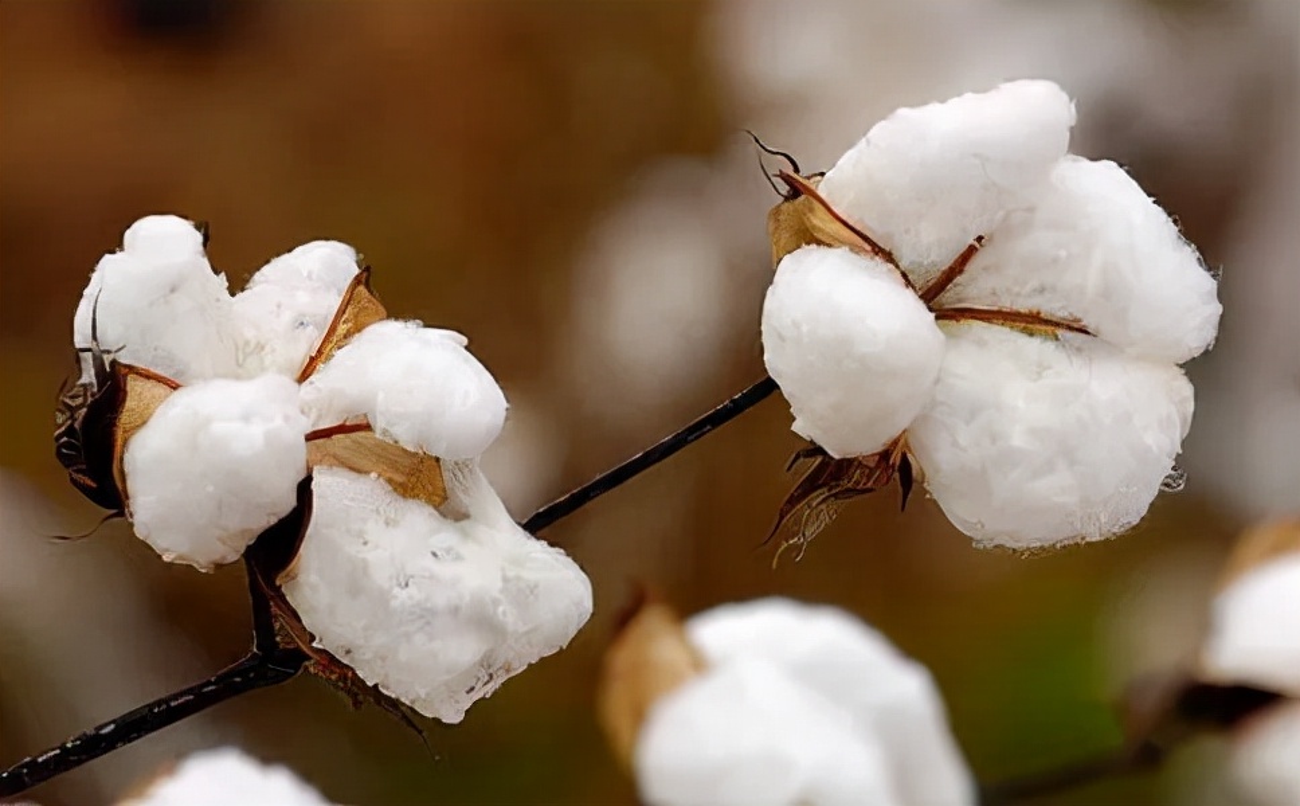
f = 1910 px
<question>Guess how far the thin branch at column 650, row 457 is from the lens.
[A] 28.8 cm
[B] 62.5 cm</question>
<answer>[A]</answer>
